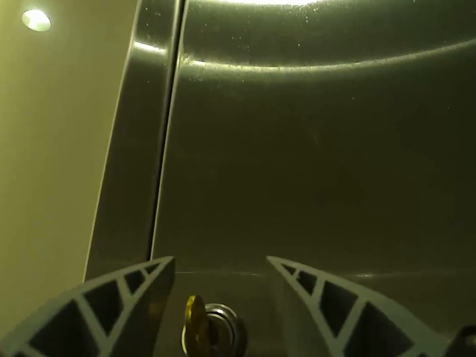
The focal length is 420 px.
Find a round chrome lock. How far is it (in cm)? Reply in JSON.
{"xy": [221, 333], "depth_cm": 13.5}
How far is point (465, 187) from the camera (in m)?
0.140
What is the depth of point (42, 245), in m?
0.172
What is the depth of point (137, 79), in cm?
19.8
